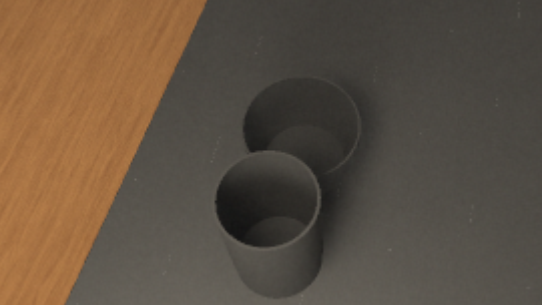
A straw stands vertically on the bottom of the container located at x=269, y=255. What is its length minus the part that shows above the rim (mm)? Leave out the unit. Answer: 194
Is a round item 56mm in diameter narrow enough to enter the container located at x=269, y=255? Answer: Yes
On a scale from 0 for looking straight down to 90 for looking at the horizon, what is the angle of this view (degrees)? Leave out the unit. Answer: 27
